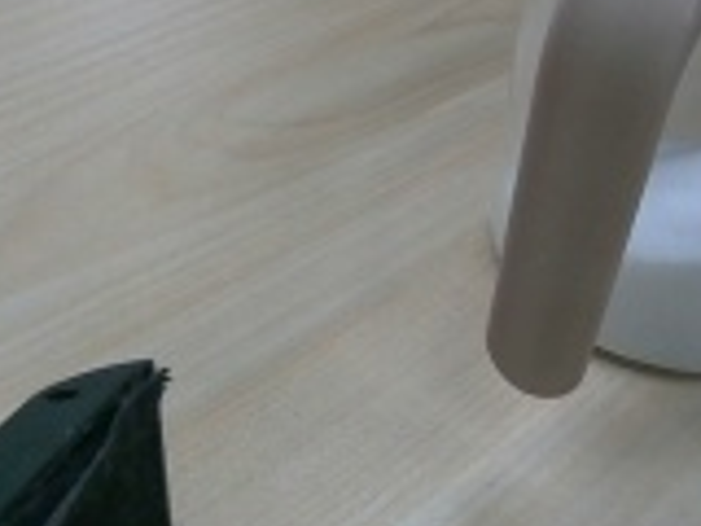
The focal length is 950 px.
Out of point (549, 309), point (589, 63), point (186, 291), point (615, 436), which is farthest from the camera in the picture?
point (186, 291)

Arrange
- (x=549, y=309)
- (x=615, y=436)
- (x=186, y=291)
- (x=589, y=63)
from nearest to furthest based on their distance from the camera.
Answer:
(x=589, y=63) < (x=549, y=309) < (x=615, y=436) < (x=186, y=291)

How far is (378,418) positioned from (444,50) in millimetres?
135

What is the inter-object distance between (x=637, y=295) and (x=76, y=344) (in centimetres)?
10.8

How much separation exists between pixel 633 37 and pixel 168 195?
13.4 centimetres

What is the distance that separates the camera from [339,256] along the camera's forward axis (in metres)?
0.21

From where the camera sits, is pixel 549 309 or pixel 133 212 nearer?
pixel 549 309

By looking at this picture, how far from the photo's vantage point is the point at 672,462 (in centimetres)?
17.0

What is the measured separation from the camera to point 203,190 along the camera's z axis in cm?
22.7

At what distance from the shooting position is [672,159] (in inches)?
6.04

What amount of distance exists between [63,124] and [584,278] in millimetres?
155

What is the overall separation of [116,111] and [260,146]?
39mm

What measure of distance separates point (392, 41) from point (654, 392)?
0.459 ft

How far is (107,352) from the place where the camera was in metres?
0.19

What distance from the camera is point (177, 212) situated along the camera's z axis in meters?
0.22

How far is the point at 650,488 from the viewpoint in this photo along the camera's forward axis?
0.543 feet

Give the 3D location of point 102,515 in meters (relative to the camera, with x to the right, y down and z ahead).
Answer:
(-0.021, 0.022, 0.083)

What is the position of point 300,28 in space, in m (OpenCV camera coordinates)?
(-0.013, -0.067, 0.284)

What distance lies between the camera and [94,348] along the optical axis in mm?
190

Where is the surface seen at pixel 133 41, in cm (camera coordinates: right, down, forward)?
(-5.8, -6.0, 27.5)

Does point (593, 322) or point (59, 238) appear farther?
point (59, 238)

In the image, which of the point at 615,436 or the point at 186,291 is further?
the point at 186,291

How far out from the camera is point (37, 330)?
194mm
